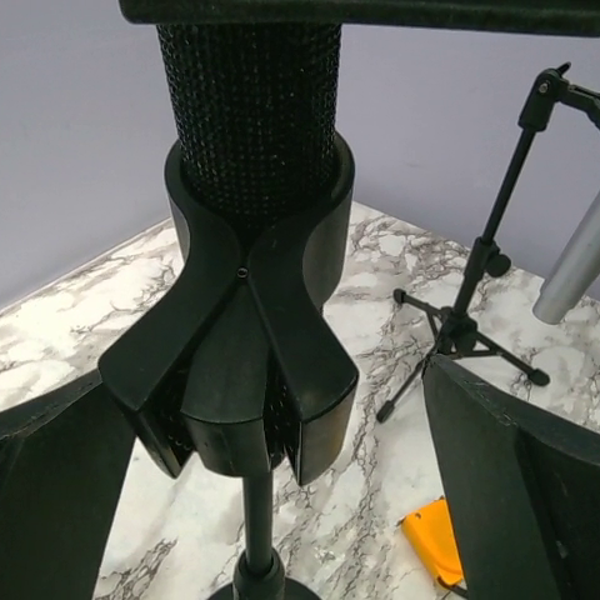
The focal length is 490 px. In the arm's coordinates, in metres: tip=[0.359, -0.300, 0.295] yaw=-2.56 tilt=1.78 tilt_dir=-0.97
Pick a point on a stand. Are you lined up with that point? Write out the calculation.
Stand: at (260, 580)
Going straight down, the gripper lands at: (283, 367)
Offset right in the picture ≈ -0.004 m
Offset up in the picture ≈ -0.014 m
Picture right, in the arm's axes = (cos(yaw), sin(yaw)) = (cos(-2.56), sin(-2.56)) = (-0.836, -0.549)
Picture up, in the arm's axes = (-sin(yaw), cos(yaw)) = (0.549, -0.836)
Move = offset right × picture right + offset up × picture up = -0.004 × (-0.836, -0.549) + (-0.014) × (0.549, -0.836) = (-0.004, 0.014) m
Goal = tip + move = (0.359, -0.300) + (-0.004, 0.014) = (0.355, -0.286) m
Distance to move = √((-0.004)² + 0.014²) = 0.015 m
Lined up (within 0.02 m)? 0.015 < 0.02, so yes
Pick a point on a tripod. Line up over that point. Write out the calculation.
Tripod: at (458, 334)
Going straight down, the gripper lands at: (283, 367)
Offset right in the picture ≈ 0.171 m
Offset up in the picture ≈ 0.257 m
Picture right, in the arm's axes = (cos(yaw), sin(yaw)) = (cos(-2.56), sin(-2.56)) = (-0.836, -0.549)
Picture up, in the arm's axes = (-sin(yaw), cos(yaw)) = (0.549, -0.836)
Move = offset right × picture right + offset up × picture up = 0.171 × (-0.836, -0.549) + 0.257 × (0.549, -0.836) = (-0.002, -0.309) m
Goal = tip + move = (0.359, -0.300) + (-0.002, -0.309) = (0.357, -0.609) m
Distance to move = √((-0.002)² + (-0.309)²) = 0.309 m
Lined up before moving (within 0.02 m)? 0.309 ≥ 0.02, so no
